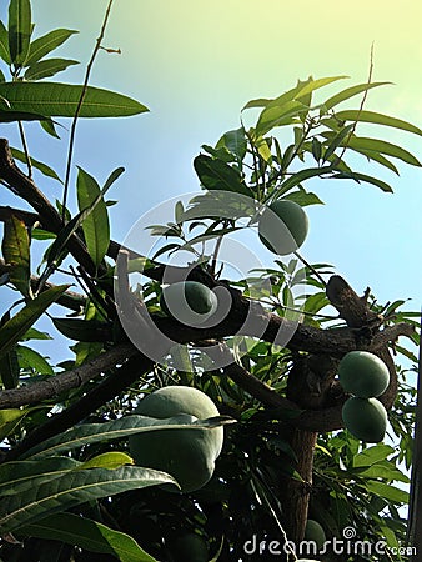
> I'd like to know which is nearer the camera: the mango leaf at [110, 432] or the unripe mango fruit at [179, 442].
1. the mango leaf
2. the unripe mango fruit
1. the mango leaf
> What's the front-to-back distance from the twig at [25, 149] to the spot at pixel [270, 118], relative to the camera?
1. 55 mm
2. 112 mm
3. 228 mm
3. 228 mm
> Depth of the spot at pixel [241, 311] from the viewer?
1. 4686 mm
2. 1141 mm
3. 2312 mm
2. 1141 mm
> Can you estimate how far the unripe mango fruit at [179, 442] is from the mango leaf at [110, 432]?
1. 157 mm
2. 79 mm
1. 157 mm
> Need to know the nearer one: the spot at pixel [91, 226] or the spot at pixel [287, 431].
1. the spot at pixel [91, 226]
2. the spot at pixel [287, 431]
1. the spot at pixel [91, 226]
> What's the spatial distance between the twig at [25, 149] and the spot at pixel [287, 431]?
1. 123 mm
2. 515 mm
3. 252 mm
2. 515 mm
